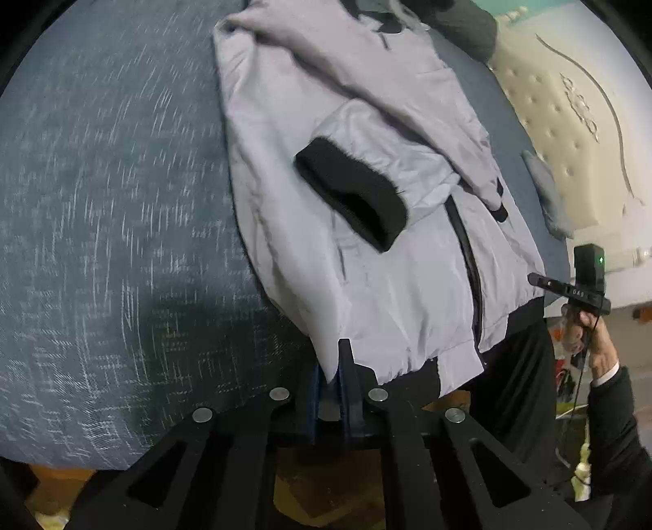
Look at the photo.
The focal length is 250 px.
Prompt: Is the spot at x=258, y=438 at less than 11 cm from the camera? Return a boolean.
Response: true

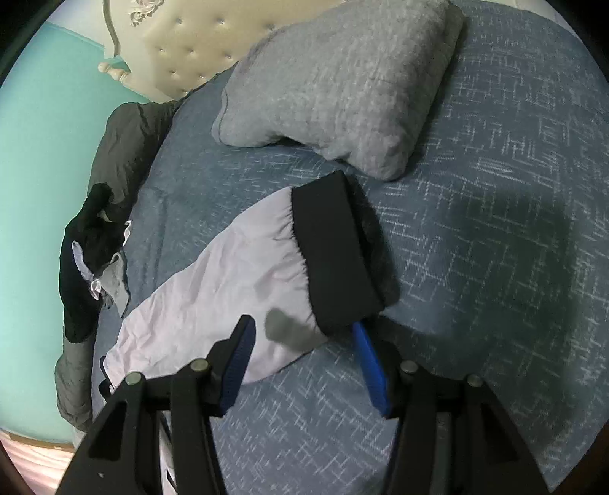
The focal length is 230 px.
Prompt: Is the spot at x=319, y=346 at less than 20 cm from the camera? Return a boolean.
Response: true

